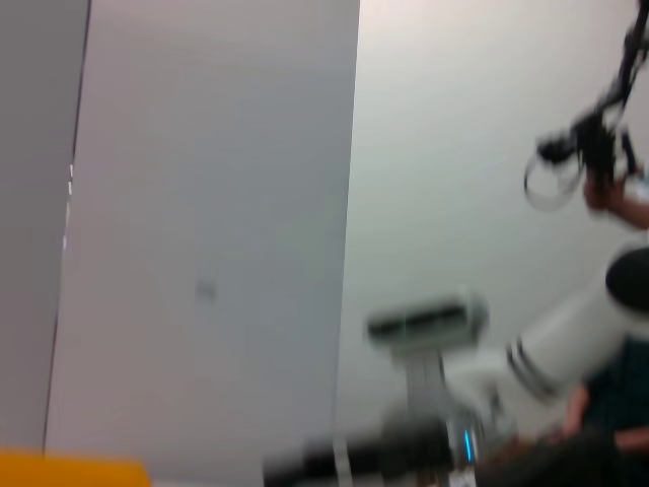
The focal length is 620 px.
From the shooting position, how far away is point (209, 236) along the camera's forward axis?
903 mm

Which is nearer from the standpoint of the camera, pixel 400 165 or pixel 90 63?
pixel 90 63

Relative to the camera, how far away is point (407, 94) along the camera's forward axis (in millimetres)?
1850

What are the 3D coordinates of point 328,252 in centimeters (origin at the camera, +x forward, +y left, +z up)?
(92.3, -1.6, -0.8)

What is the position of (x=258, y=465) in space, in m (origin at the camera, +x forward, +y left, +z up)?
(0.890, 0.085, -0.313)

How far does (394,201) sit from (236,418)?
109.2 centimetres

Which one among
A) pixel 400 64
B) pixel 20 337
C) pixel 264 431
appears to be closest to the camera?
pixel 20 337

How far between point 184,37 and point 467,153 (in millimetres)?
1137

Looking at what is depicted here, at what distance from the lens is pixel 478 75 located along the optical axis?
1861 millimetres

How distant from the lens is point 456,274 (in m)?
1.851

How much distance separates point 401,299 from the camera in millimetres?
1875

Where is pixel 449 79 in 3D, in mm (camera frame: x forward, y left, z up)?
(1854, -394, 500)

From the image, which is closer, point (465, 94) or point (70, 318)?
point (70, 318)

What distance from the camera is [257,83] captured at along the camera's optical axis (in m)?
0.927

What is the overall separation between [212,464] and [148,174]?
16.75 inches

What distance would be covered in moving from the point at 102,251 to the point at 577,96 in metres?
1.557

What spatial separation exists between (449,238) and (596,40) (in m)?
0.755

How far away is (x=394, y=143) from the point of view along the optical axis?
1850 mm

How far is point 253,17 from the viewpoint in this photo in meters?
0.933

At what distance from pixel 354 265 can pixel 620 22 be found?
3.611 feet

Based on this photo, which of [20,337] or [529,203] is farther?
[529,203]

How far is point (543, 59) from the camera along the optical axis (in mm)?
1879

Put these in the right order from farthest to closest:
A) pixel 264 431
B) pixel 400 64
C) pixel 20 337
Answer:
1. pixel 400 64
2. pixel 264 431
3. pixel 20 337
